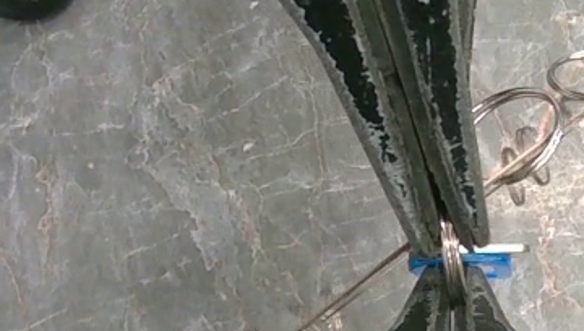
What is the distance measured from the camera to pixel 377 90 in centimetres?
9.5

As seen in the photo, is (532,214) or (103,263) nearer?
(532,214)

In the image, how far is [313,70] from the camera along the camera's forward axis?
351 millimetres

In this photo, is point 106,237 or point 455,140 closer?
point 455,140

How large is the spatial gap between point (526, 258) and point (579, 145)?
61 millimetres

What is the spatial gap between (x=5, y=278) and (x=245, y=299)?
0.361 ft

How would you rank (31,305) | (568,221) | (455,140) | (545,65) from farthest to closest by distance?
(31,305)
(545,65)
(568,221)
(455,140)

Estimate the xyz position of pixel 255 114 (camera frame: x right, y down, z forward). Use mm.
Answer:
(-15, -24, 352)

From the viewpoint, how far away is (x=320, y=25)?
0.296 ft

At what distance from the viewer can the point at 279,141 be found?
1.134 ft

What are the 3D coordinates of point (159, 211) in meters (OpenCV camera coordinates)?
(-0.059, 0.022, 0.349)

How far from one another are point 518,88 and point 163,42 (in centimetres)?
17.5

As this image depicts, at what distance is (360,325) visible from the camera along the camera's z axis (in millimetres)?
316

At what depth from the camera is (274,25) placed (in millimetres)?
361

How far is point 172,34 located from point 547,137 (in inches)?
7.48

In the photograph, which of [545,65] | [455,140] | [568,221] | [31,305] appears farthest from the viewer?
[31,305]

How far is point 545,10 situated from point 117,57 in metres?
0.212

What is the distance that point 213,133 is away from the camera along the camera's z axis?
353mm

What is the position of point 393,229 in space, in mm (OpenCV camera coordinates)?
(47, 30, 324)

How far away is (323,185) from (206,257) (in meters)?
0.062

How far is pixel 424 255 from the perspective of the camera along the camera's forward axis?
110 millimetres

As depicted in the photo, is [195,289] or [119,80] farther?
[119,80]

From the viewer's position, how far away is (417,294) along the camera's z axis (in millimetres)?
123
